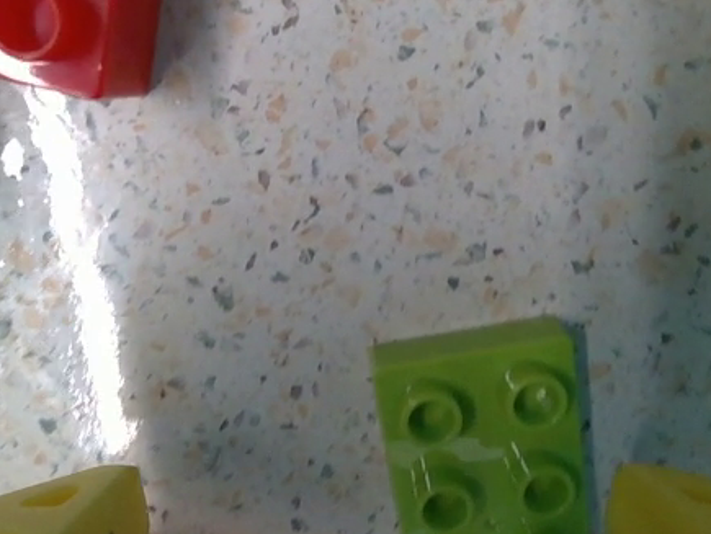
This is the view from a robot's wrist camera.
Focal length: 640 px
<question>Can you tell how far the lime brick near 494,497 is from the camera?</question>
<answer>roughly 10.4cm</answer>
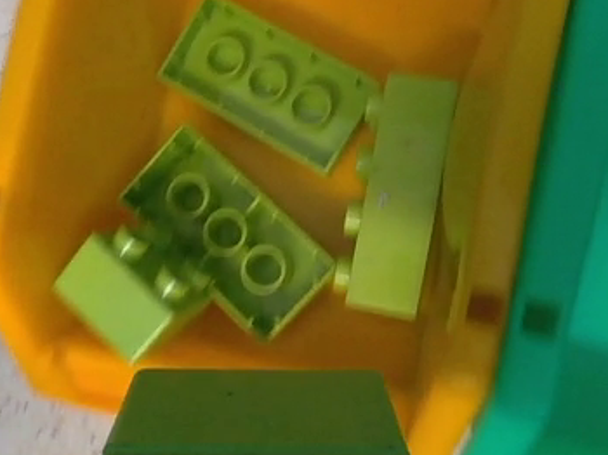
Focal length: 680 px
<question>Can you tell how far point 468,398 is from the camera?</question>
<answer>roughly 13.8cm</answer>
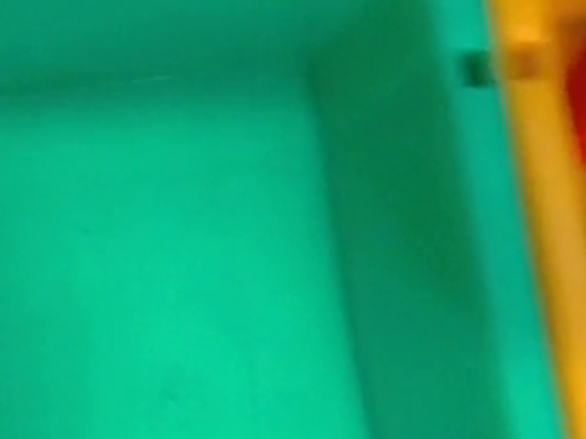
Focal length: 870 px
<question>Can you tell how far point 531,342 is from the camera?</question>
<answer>roughly 15.4cm</answer>
